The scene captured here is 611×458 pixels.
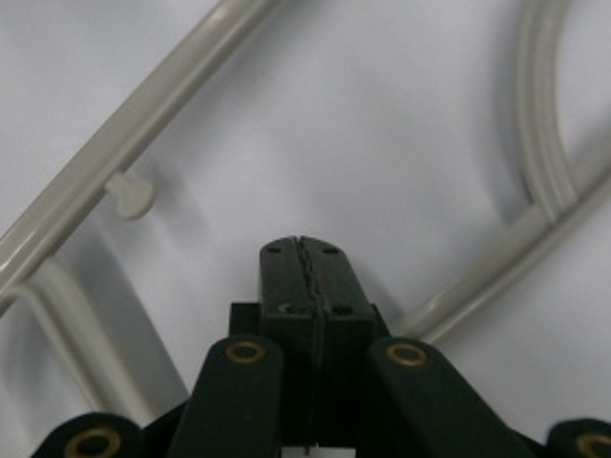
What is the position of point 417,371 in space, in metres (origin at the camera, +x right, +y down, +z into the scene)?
(0.015, 0.020, 0.068)

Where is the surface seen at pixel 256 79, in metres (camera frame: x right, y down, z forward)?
(-0.015, -0.044, 0.141)

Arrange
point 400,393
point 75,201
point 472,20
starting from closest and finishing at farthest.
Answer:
point 400,393, point 75,201, point 472,20

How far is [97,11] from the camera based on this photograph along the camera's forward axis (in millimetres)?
138

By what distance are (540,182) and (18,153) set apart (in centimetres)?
14.8

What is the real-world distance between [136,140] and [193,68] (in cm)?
2.6

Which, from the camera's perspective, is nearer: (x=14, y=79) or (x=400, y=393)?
(x=400, y=393)

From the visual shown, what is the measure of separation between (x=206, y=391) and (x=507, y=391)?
0.324 feet

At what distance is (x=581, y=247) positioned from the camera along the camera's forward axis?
13.7cm

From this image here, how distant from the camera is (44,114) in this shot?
0.134 meters

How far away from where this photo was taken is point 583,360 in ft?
0.433

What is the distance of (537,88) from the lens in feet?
0.457

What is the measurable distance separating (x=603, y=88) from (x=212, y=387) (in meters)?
0.140

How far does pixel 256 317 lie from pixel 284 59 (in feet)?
0.282

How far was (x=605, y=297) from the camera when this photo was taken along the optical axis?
13.5 centimetres

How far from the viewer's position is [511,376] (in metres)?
0.131

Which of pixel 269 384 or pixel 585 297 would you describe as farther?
pixel 585 297

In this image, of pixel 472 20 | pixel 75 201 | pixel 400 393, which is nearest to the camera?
pixel 400 393

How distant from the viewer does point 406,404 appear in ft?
0.203

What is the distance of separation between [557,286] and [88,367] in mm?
121

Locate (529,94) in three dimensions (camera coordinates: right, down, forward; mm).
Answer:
(61, -37, 139)

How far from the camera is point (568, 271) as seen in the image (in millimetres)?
136
